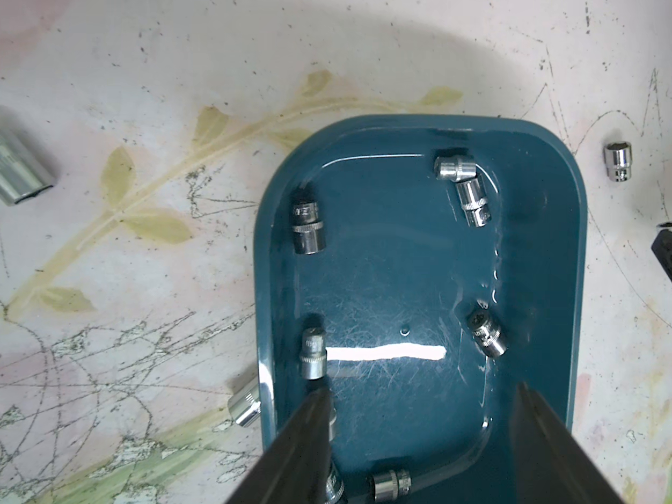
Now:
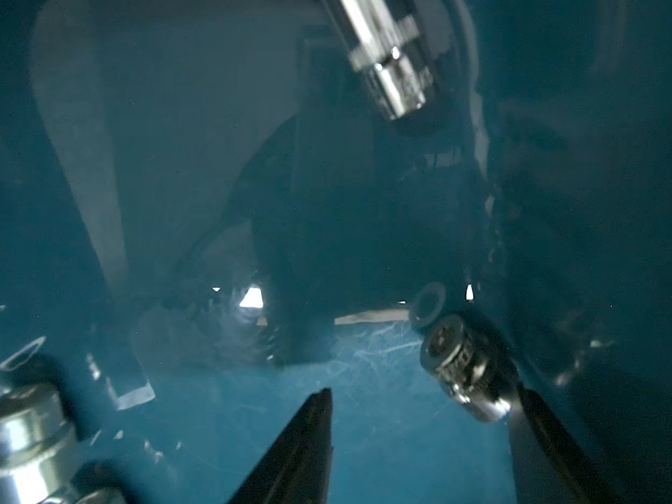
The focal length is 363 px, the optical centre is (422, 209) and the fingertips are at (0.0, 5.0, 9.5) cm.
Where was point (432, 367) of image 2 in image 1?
[476, 331]
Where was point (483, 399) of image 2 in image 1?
[495, 344]
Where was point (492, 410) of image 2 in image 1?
[498, 350]
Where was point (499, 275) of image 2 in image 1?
[505, 292]
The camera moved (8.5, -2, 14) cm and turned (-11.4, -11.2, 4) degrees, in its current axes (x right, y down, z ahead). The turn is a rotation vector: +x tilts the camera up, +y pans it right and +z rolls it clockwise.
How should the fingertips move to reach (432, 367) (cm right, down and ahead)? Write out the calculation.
Match in image 1: (476, 331)
Lens distortion: small
Corrected for the turn = (476, 331) rotated by (11.4, 11.2, -4) degrees = (554, 252)
Parallax in x = 554 − 432 = 122 px
Pixels from centre = 554 − 422 = 132 px
Depth = (focal length × move right − pixels from centre × move ahead) ÷ parallax = (363 × 8.5 − 132 × 14) ÷ 122 = (3085.5 − 1848) ÷ 122 = 1237.5 ÷ 122 = 10.1 cm
Right of the camera ≈ 0.3 cm
Down from the camera ≈ 4.2 cm
From the fingertips = (right, down, depth) − fingertips = (0.3, 4.2, 10.1) − (0.0, 5.0, 9.5) = (0.3, -0.8, 0.6) cm
Would the fingertips close on that exact spot? maybe
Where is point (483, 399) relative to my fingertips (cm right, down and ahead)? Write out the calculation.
Match in image 1: (495, 344)
Lens distortion: small
Corrected for the turn = (495, 344) rotated by (11.4, 11.2, -4) degrees = (574, 264)
Parallax in y = 264 − 399 = -135 px
Pixels from centre = 264 − 209 = 55 px
Depth = (focal length × move down − pixels from centre × move ahead) ÷ parallax = (363 × (-2) − 55 × 14) ÷ (-135) = (-726 − 770) ÷ (-135) = -1496 ÷ (-135) = 11.1 cm
Right of the camera ≈ 1.9 cm
Down from the camera ≈ 5.5 cm
From the fingertips = (right, down, depth) − fingertips = (1.9, 5.5, 11.1) − (0.0, 5.0, 9.5) = (1.9, 0.5, 1.6) cm
Would the fingertips close on that exact spot? maybe
